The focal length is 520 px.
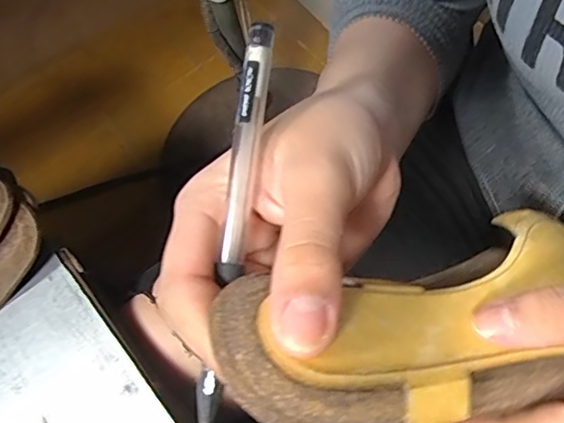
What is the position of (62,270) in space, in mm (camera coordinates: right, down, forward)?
(-160, 43, 403)

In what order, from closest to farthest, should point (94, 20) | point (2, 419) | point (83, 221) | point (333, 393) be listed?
point (333, 393) → point (2, 419) → point (83, 221) → point (94, 20)

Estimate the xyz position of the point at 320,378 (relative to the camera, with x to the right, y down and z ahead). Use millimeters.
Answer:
(11, 45, 142)

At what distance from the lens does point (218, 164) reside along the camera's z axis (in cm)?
19.4

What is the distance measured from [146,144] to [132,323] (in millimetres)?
644

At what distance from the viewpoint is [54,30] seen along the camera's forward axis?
128.0cm

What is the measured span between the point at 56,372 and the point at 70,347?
1.7 centimetres

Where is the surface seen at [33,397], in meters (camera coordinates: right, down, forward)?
(-0.163, 0.123, 0.368)

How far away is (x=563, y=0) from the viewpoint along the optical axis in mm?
195

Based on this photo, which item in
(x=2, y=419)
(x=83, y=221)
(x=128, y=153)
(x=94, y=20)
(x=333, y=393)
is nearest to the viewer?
(x=333, y=393)

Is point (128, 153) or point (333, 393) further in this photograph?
point (128, 153)

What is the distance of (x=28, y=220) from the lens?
1.250 ft

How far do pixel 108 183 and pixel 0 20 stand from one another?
0.473 metres

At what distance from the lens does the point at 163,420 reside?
35.1 centimetres

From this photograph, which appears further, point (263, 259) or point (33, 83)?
point (33, 83)

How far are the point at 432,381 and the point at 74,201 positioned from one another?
2.916ft

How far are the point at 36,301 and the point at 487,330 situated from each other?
332mm

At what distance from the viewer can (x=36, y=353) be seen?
0.380m

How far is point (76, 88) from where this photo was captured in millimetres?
1118

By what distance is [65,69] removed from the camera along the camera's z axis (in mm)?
1085

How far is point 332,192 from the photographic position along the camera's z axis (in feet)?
0.523

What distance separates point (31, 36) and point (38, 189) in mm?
481
